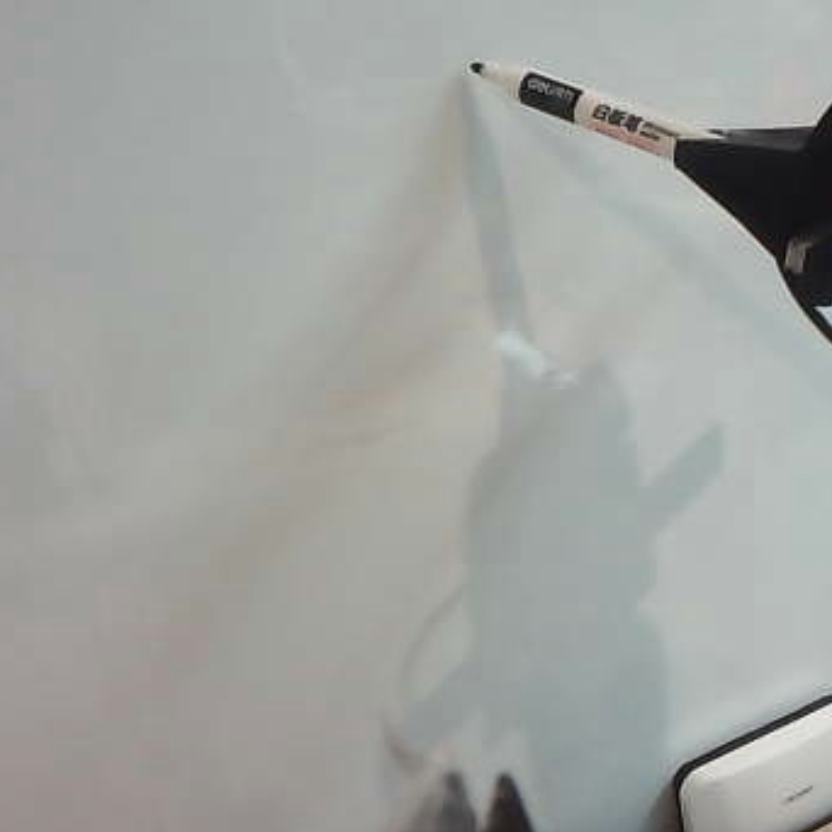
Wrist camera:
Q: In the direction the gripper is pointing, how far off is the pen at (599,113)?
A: approximately 37.0 cm
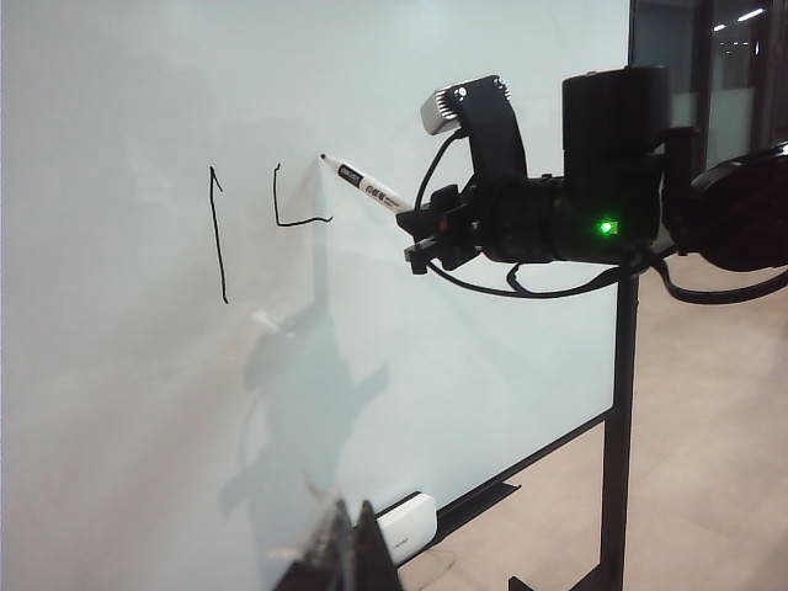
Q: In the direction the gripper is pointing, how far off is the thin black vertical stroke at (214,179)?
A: approximately 39.8 cm
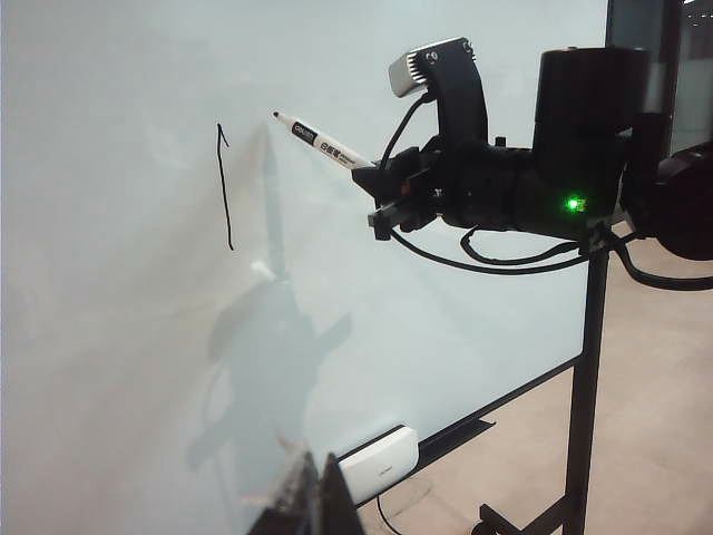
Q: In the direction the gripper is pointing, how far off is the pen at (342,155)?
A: approximately 38.0 cm
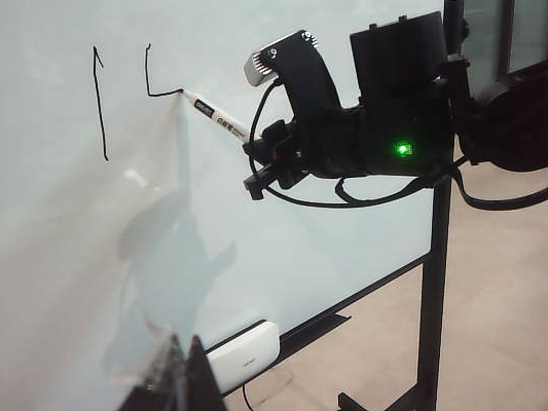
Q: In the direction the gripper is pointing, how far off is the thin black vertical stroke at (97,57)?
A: approximately 40.5 cm
